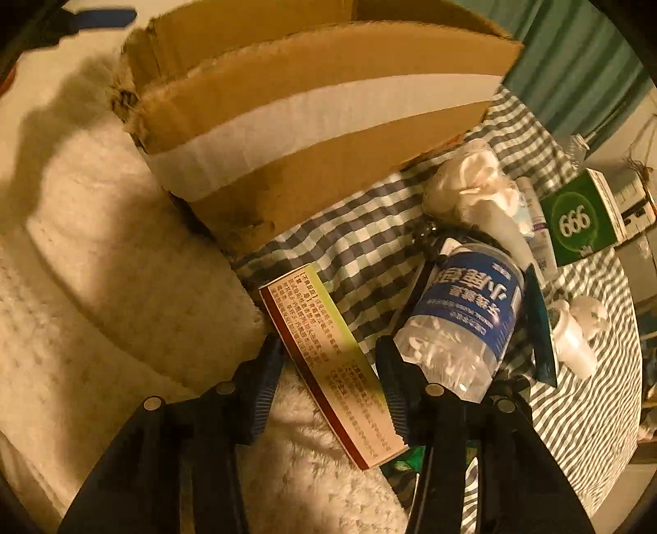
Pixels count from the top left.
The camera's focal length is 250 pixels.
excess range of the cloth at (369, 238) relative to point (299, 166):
7.8 cm
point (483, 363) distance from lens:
10.5 cm
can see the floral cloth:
N
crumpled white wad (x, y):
(472, 185)
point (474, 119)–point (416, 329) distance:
19.9 cm
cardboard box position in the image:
(311, 107)
